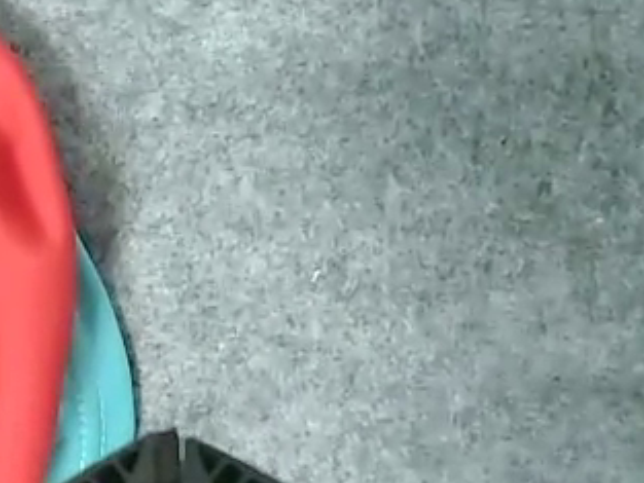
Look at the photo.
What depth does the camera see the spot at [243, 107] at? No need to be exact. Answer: Roughly 24 centimeters.
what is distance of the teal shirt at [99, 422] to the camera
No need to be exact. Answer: The depth is 23 centimeters.
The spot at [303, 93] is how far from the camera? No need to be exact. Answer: Its depth is about 24 centimeters.
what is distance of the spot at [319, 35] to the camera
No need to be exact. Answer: It's about 24 centimeters away.
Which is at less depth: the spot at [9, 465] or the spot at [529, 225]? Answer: Should be the spot at [9, 465].
